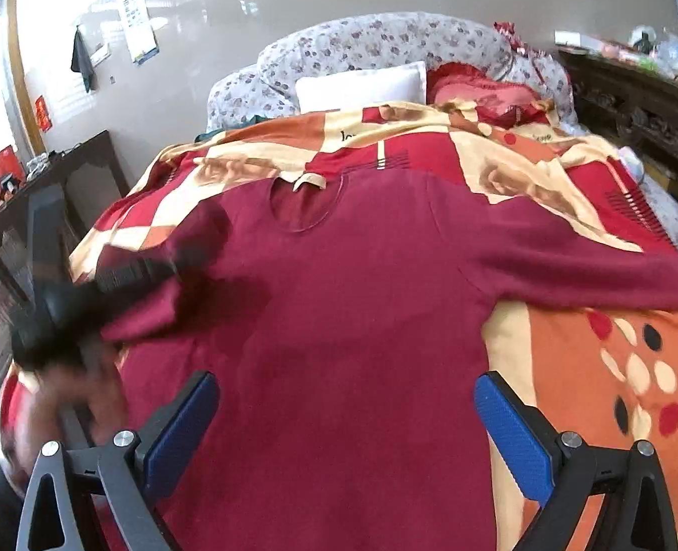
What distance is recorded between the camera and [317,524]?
14.3 cm

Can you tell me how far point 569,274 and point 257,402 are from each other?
11.94 inches

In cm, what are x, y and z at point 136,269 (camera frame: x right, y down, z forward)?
(-13.3, -0.5, 17.1)

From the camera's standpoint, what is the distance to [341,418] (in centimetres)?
19.6

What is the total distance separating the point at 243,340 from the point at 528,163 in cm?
50.3

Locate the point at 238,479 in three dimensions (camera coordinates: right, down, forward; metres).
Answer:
(-0.071, 0.141, 0.171)

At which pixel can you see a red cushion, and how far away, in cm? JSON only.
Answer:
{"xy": [472, 82], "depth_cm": 75.7}

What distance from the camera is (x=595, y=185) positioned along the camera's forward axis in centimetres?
38.6

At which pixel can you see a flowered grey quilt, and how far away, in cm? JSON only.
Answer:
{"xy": [377, 40], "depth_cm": 77.9}

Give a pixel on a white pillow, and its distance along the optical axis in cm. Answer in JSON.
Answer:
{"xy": [360, 82], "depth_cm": 79.4}

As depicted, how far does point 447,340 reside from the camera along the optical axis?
0.719 ft

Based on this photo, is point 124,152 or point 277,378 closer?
point 277,378

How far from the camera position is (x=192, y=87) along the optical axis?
1175mm

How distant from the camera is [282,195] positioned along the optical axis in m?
0.399

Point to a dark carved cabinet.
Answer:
(654,121)

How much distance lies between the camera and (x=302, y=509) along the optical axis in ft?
0.498

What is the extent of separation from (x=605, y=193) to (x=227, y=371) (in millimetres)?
617

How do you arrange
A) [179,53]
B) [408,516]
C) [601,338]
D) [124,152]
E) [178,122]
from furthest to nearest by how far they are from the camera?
[124,152] > [178,122] > [179,53] > [601,338] > [408,516]

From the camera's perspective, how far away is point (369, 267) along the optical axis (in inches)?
11.29

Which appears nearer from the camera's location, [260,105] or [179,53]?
[260,105]

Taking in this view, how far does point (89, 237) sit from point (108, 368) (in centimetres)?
52.6
